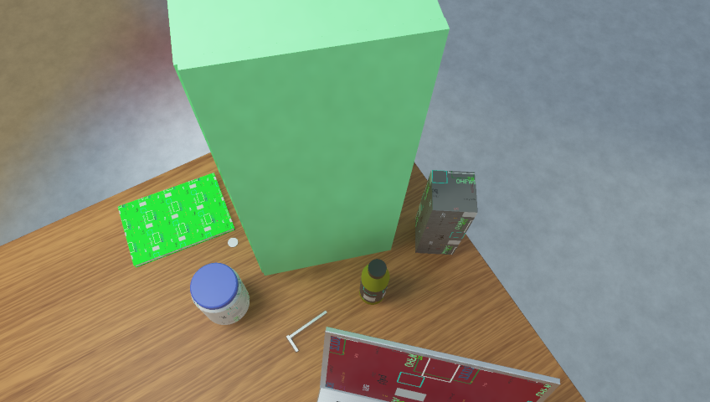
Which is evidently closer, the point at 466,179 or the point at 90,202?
the point at 466,179

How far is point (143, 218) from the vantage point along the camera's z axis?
990 mm

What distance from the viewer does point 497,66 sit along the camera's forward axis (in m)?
2.241

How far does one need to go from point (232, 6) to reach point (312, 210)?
0.342 metres

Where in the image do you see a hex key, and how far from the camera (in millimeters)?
(302, 329), 910 millimeters

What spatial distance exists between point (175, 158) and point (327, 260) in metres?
1.249

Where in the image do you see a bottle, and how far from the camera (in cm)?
[374,281], 83.8 cm

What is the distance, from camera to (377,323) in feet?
3.038

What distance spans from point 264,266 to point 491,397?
16.99 inches

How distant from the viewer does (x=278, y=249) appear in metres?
0.855

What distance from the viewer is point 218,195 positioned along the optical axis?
1016 millimetres

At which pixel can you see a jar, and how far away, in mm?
(219, 293), 824 mm

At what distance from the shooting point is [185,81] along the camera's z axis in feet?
1.486

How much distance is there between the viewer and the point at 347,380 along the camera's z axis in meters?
0.820

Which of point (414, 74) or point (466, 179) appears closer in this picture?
point (414, 74)

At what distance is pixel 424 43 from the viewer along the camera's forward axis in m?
0.480

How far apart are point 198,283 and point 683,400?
5.372ft

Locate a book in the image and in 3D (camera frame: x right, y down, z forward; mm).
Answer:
[175,219], at (-347, 36, 990)

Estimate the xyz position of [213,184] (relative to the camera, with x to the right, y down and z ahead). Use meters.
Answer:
(-0.284, -0.033, 1.026)

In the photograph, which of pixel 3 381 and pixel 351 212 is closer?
pixel 351 212

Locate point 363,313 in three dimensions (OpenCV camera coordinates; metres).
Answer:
(0.016, 0.205, 0.933)
